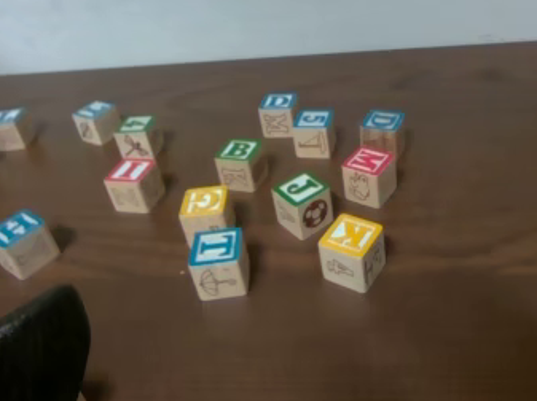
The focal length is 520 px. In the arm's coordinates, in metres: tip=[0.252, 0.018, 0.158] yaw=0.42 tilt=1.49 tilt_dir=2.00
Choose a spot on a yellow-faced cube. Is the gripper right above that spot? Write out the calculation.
Yellow-faced cube: pixel (354, 258)
Going straight down, the gripper lands: below the image
Offset right in the image: about -0.001 m
Offset up in the image: about 0.158 m
Image right, in the arm's axes = (cos(yaw), sin(yaw)) = (cos(0.42), sin(0.42)) = (0.913, 0.408)
Image up, in the arm's axes = (-sin(yaw), cos(yaw)) = (-0.408, 0.913)
Move = offset right * image right + offset up * image up = -0.001 * (0.913, 0.408) + 0.158 * (-0.408, 0.913) = (-0.065, 0.144) m
Goal = tip + move = (0.252, 0.018) + (-0.065, 0.144) = (0.187, 0.162) m
Length of the move = sqrt((-0.065)^2 + 0.144^2) = 0.158 m
Lined up (within 0.02 m)? 0.158 >= 0.02, so no
